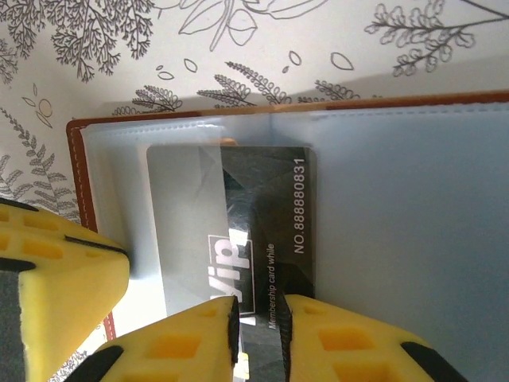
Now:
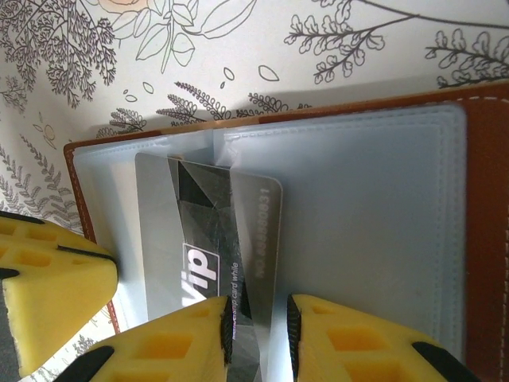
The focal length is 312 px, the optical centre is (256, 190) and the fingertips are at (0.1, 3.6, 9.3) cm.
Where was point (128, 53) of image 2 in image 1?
[169, 25]
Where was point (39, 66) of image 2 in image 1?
[42, 30]
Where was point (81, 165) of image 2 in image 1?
[89, 146]
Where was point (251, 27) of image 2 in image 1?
[328, 11]
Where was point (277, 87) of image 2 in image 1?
[350, 76]
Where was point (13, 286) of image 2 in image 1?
[30, 280]
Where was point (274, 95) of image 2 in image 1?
[346, 84]
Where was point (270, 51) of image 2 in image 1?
[346, 38]
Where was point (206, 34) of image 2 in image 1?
[273, 14]
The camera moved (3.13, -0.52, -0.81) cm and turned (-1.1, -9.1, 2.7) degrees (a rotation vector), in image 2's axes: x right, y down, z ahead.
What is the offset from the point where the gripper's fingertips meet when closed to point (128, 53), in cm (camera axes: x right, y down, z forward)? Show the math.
In image 1: (169, 25)
Lens distortion: small
Without the rotation = (169, 25) rotated by (1.1, 9.1, -2.7) degrees = (212, 26)
Disparity in x = 212 - 128 = 84 px
Pixels from centre = 212 - 256 = -44 px
Depth = (focal length × move right - pixels from centre × move ahead) / disparity = (312 × 3.13 - (-44) × (-0.81)) / 84 = (976.56 - 35.64) / 84 = 940.92 / 84 = 11.2 cm
Right of the camera = (x - centre x) × depth / focal length = (128 - 256) × 11.2 / 312 = -4.6 cm
Down from the camera = (y - centre y) × depth / focal length = (53 - 190) × 11.2 / 312 = -4.9 cm
From the fingertips = (right, down, depth) - fingertips = (-4.6, -4.9, 11.2) - (0.1, 3.6, 9.3) = (-4.7, -8.5, 1.9) cm
If I closed now, would that point be between the fingertips? no
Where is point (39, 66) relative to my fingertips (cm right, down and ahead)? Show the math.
In image 1: (42, 30)
Lens distortion: small
Without the rotation = (42, 30) rotated by (1.1, 9.1, -2.7) degrees = (100, 46)
Disparity in x = 100 - 39 = 61 px
Pixels from centre = 100 - 256 = -156 px
Depth = (focal length × move right - pixels from centre × move ahead) / disparity = (312 × 3.13 - (-156) × (-0.81)) / 61 = (976.56 - 126.36) / 61 = 850.2 / 61 = 13.9 cm
Right of the camera ≈ -9.8 cm
Down from the camera ≈ -5.7 cm
From the fingertips = (right, down, depth) - fingertips = (-9.8, -5.7, 13.9) - (0.1, 3.6, 9.3) = (-9.9, -9.3, 4.6) cm
If I closed now, would that point be between the fingertips? no
